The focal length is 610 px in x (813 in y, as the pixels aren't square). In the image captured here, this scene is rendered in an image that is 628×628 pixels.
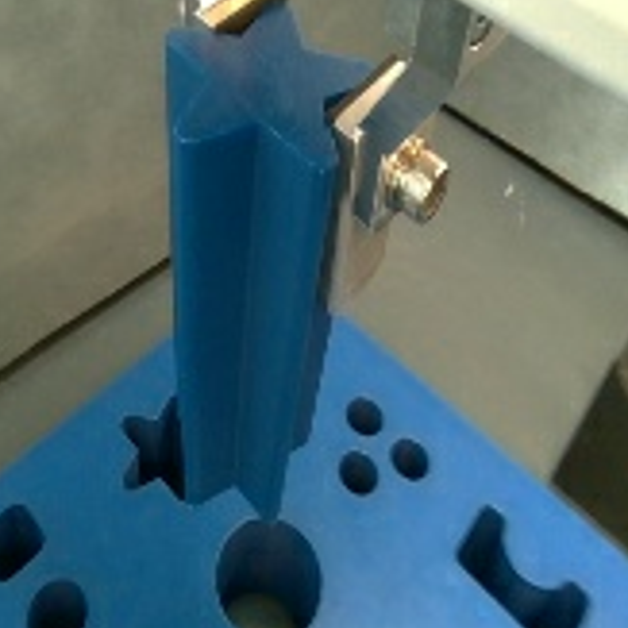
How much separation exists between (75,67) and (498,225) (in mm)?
331

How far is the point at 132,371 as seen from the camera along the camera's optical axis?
291 mm

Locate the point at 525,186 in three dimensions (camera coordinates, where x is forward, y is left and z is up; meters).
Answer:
(0.542, -0.181, 0.082)

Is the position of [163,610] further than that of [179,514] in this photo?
No

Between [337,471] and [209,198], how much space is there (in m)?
0.174

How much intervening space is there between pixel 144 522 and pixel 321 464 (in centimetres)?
8.2

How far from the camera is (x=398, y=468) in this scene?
0.299 m

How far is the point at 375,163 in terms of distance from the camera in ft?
0.387

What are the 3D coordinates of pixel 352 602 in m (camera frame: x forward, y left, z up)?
(0.240, -0.015, -0.087)

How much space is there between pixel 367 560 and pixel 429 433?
6.5cm

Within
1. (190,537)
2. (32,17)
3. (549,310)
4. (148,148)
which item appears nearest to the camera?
(190,537)

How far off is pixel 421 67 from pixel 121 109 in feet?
1.068

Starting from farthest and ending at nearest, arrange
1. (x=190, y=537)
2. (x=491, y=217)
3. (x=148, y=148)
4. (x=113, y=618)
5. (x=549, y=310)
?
(x=491, y=217)
(x=549, y=310)
(x=148, y=148)
(x=190, y=537)
(x=113, y=618)

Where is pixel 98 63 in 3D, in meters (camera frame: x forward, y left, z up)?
(0.382, 0.140, 0.122)

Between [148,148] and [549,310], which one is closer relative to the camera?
[148,148]

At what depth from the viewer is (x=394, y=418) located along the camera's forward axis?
30.0 cm

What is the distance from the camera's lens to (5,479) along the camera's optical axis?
0.805 ft

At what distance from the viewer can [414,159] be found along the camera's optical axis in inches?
4.67

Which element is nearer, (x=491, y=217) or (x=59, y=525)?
(x=59, y=525)

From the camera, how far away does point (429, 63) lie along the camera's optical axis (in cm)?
10.7

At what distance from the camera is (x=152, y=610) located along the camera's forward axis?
8.83 inches

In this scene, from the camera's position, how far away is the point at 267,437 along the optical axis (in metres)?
0.157

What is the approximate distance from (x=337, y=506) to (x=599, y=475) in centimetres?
16.0
